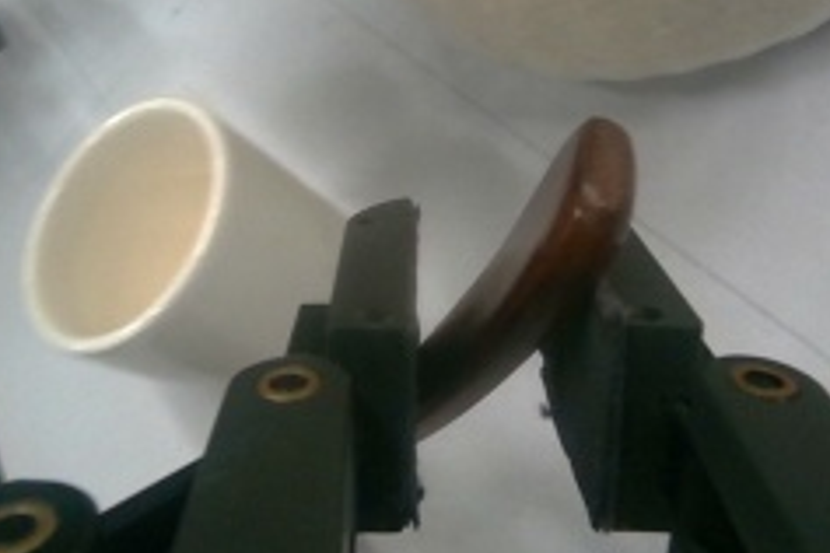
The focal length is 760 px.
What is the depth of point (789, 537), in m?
0.053
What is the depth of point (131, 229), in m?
0.203
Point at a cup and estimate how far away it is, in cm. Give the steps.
Pixel: (187, 299)
Endpoints: (108, 352), (256, 148)
Size in the image = sqrt((256 - 108)^2 + (352 - 148)^2) = 252 px
Actual size ≈ 5.5 cm
Distance = focal length * actual size / size in the image = 760 * 5.5 / 252 = 16.6 cm
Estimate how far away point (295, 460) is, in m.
0.062
